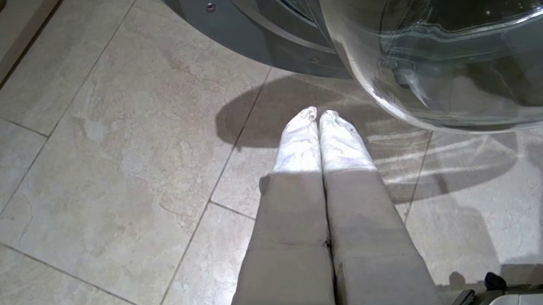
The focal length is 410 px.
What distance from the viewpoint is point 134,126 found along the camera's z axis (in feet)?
2.69

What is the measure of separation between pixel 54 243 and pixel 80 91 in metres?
0.31

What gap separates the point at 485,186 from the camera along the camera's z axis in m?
0.75

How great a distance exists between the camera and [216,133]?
807mm

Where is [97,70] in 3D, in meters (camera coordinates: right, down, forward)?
(-0.366, -0.173, 0.862)

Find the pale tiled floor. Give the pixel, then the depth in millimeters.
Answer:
[85, 171], 801 millimeters

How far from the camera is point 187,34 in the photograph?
2.874 feet

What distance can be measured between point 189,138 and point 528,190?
0.65m

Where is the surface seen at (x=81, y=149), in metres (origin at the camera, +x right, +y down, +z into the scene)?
(-0.377, -0.006, 0.815)

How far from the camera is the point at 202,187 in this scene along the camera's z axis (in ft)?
2.56

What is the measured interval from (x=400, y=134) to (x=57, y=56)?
0.74 meters

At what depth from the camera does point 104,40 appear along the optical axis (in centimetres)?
88.2

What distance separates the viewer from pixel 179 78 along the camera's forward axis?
84.5cm

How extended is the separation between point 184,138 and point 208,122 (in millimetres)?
57

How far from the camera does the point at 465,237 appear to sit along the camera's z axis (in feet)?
2.39
